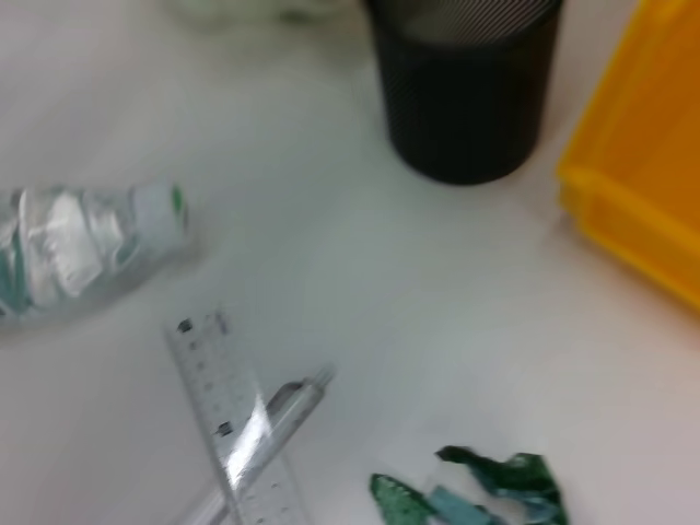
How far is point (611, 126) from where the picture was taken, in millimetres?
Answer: ~243 millimetres
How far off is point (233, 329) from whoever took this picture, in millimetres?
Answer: ~312 millimetres
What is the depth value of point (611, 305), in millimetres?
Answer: ~295 millimetres
